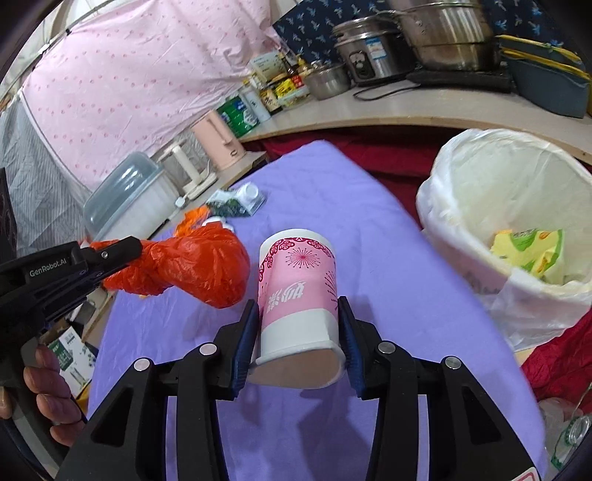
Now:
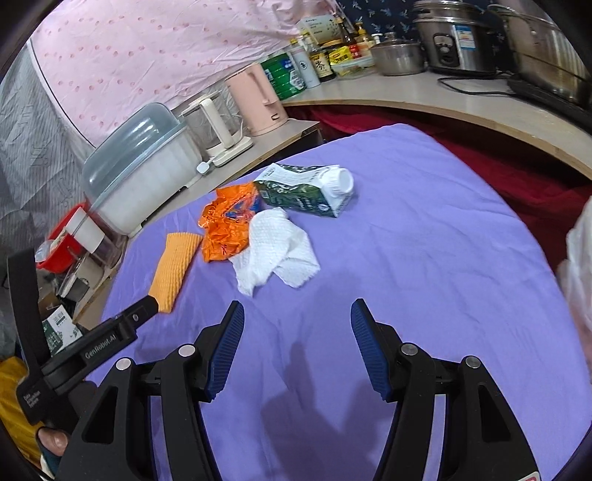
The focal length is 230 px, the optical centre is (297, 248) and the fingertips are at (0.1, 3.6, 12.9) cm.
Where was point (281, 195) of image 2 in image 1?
[220, 209]
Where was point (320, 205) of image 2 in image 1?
[240, 210]
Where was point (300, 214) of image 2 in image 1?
[233, 219]
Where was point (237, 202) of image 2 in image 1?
[198, 219]
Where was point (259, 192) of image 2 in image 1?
[210, 210]
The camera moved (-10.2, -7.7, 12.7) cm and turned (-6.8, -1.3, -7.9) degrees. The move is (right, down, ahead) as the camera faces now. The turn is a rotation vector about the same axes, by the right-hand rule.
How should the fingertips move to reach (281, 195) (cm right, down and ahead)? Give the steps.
Same point in image 1: (220, 209)
Lens distortion: too large to triangulate
Depth ≈ 28.1 cm
Right of the camera ≈ -2.1 cm
Down from the camera ≈ -6.7 cm
From the fingertips = (right, down, depth) − fingertips = (-2.1, -6.7, 28.1) − (0.1, 3.6, 12.9) = (-2.2, -10.3, 15.2) cm
Between the fingers? no
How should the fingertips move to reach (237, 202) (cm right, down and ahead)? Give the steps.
Same point in image 1: (198, 219)
Lens distortion: too large to triangulate
Depth ≈ 32.9 cm
Right of the camera ≈ -8.9 cm
Down from the camera ≈ -6.9 cm
From the fingertips = (right, down, depth) − fingertips = (-8.9, -6.9, 32.9) − (0.1, 3.6, 12.9) = (-9.0, -10.5, 20.0) cm
Between the fingers? no
